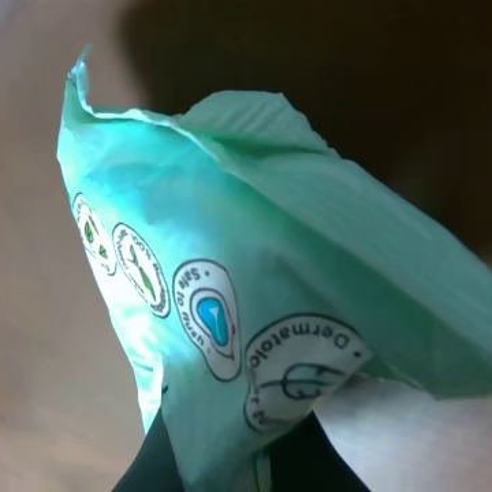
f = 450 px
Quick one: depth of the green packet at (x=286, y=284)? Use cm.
6.4 centimeters from the camera.

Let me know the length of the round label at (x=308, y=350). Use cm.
Probably 1.8 centimeters.

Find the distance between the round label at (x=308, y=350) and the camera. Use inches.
2.5 inches.

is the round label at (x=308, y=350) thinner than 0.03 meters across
Yep

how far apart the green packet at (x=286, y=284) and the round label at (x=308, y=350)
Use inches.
Around 0.4 inches.

